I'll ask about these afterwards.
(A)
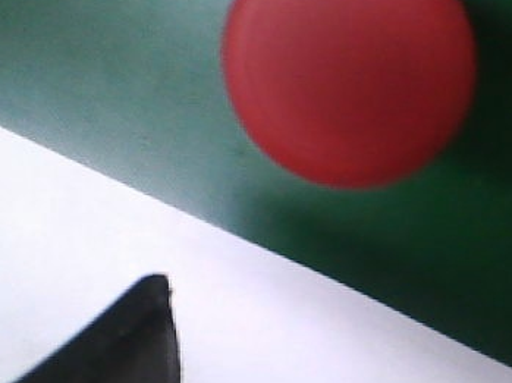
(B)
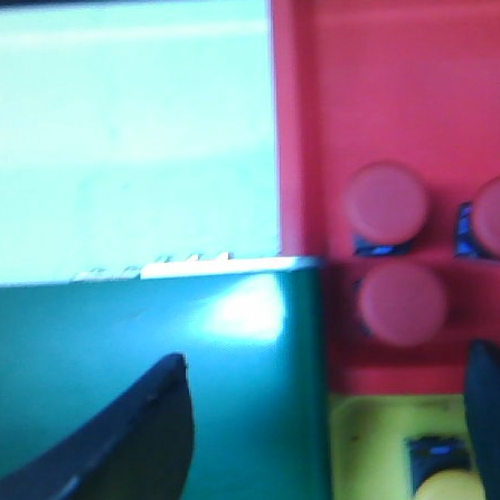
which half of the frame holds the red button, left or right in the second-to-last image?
right
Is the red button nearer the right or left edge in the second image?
right
